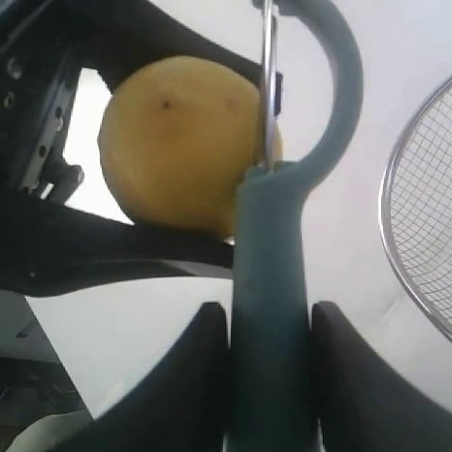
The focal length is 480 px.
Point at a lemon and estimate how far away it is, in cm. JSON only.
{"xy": [180, 145], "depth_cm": 12.3}
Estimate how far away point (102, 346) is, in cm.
54.1
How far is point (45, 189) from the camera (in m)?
0.178
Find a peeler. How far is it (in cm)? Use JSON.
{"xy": [271, 320], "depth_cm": 10.1}
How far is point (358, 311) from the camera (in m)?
0.348
